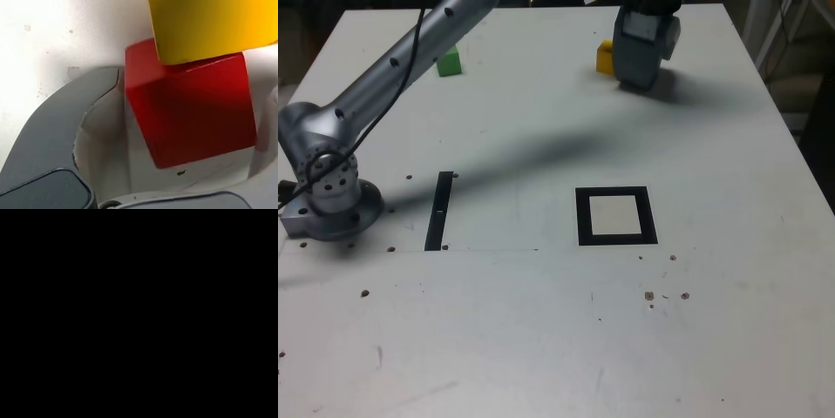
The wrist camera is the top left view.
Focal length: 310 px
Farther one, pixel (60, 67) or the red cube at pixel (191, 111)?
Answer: It's pixel (60, 67).
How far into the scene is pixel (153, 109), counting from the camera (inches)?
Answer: About 4 in from the camera.
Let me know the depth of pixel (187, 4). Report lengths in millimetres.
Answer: Looks like 91 mm.
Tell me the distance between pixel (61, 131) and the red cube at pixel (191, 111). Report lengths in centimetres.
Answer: Approximately 5 cm.
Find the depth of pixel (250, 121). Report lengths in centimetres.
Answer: Depth: 11 cm.
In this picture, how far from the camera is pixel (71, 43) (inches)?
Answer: Maybe 5 in.
